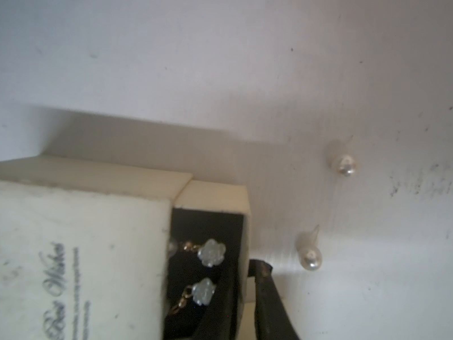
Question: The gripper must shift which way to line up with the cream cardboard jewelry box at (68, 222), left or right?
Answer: left

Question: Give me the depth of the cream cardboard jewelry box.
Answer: 0.066 meters

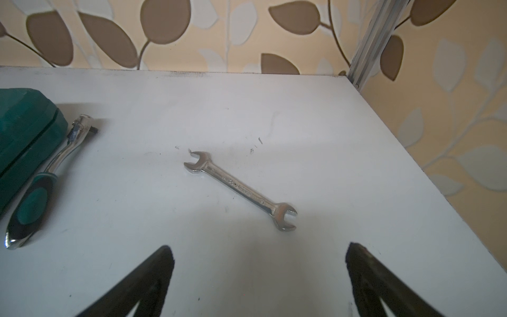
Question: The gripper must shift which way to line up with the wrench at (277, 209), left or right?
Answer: right

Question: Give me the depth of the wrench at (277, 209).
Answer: 0.186 meters

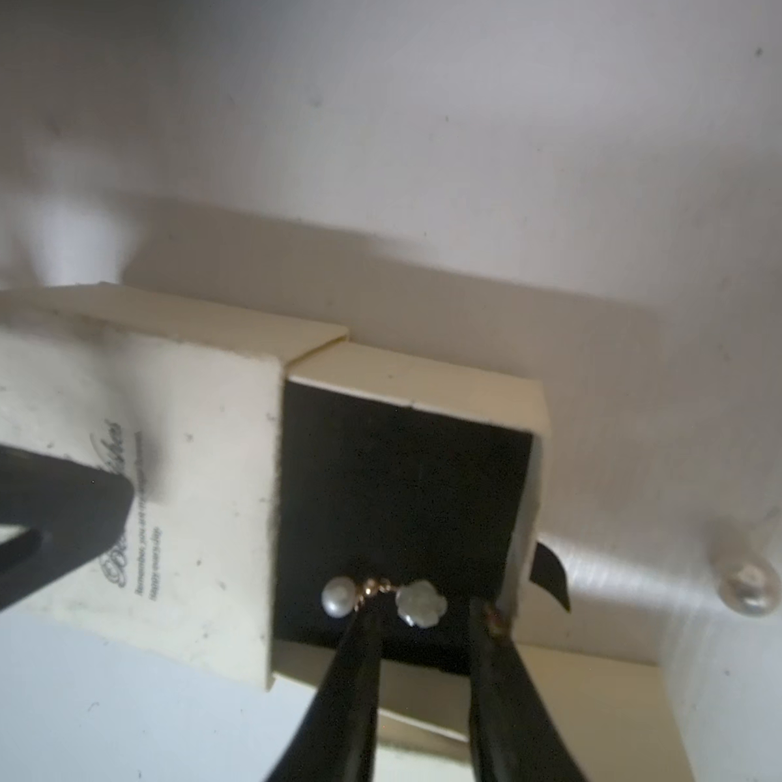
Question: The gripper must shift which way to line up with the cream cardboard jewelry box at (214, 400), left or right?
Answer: left

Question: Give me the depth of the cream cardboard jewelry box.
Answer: 0.087 meters

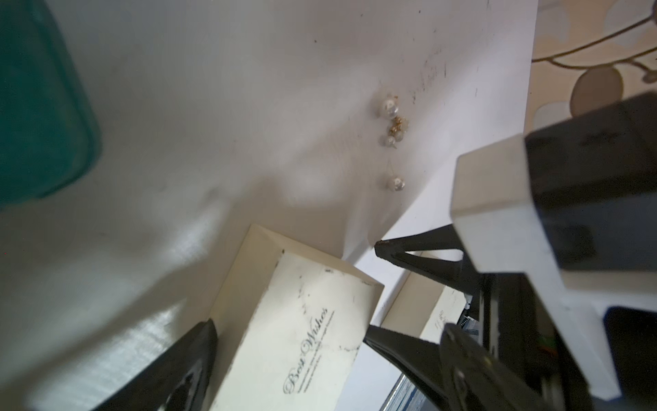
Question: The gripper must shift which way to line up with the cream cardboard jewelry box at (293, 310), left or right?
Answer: left

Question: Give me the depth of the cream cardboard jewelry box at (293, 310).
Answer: 0.096 meters

